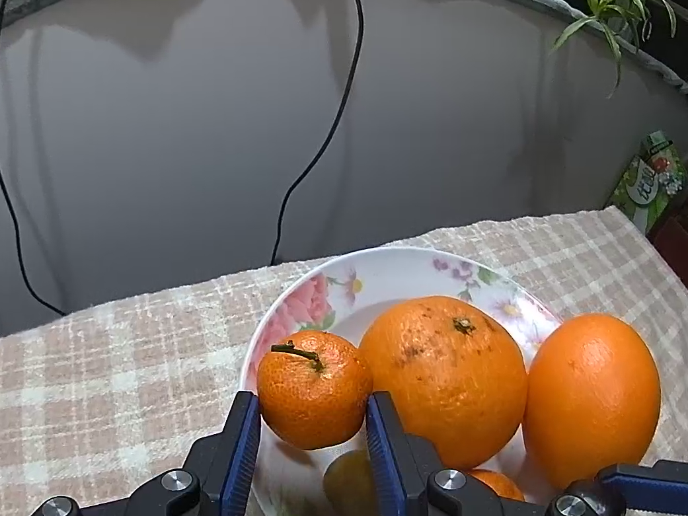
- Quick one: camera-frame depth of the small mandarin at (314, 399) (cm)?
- around 11.0 cm
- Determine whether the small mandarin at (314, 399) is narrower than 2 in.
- yes
